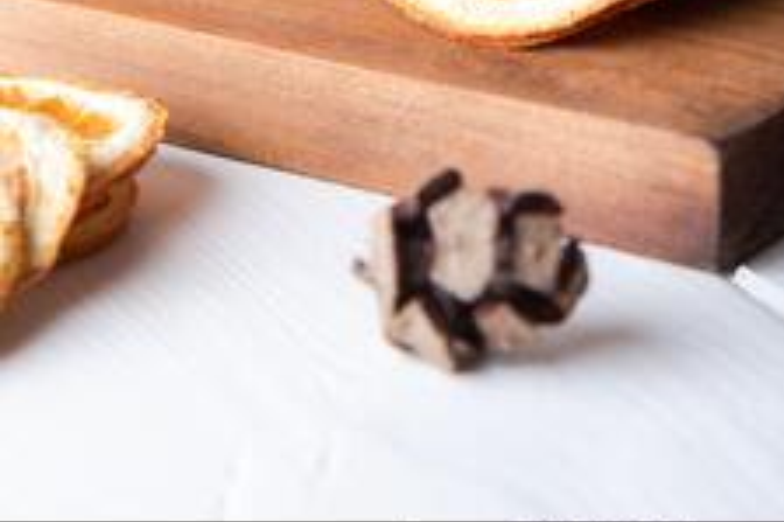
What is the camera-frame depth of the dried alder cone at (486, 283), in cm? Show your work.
Edges: (378, 312), (566, 215)
Actual size across the view ≈ 3.0 cm
Size in pixels = √((566 - 378)² + (312 - 215)²) = 212 px
Focal length ≈ 3820 px
Distance = focal length · actual size / size in pixels = 3820 · 3.0 / 212 = 54.1 cm
